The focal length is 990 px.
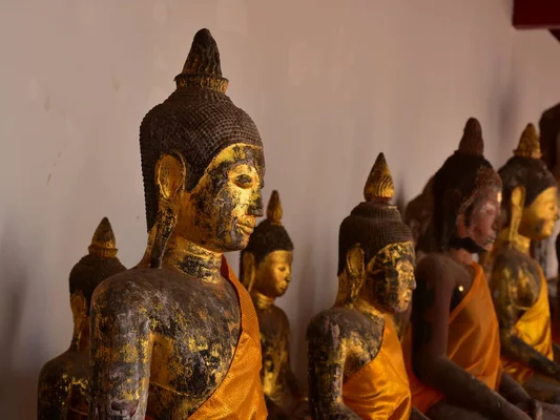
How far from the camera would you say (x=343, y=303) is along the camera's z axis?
111 inches

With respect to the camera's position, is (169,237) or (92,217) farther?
(92,217)

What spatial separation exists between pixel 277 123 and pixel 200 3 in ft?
1.99

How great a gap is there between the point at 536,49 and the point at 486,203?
366 centimetres

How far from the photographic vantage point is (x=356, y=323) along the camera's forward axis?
271 centimetres

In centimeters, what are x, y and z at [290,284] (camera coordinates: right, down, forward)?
(4, 28, 368)

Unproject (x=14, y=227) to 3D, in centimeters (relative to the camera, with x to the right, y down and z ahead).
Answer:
(-64, 4, 239)

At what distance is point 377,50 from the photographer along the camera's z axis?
4.18 metres

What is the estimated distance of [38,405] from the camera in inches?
88.3

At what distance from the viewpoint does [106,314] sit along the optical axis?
1.89 meters

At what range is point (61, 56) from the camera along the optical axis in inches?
98.5

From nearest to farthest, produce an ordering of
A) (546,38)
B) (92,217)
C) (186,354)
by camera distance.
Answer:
(186,354), (92,217), (546,38)

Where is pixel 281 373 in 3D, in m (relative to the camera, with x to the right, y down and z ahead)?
(0.00, 0.53, 3.19)

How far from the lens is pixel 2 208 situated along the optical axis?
235 centimetres

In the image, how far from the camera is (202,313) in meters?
2.04

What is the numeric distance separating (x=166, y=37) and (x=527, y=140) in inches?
74.2

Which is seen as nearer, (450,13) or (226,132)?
(226,132)

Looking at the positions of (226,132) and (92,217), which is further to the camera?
(92,217)

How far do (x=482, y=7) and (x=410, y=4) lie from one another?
1.08 metres

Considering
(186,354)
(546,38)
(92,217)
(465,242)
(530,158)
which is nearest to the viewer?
(186,354)

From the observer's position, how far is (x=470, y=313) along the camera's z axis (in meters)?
3.27

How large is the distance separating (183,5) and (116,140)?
53 cm

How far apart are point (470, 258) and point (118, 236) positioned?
4.29 feet
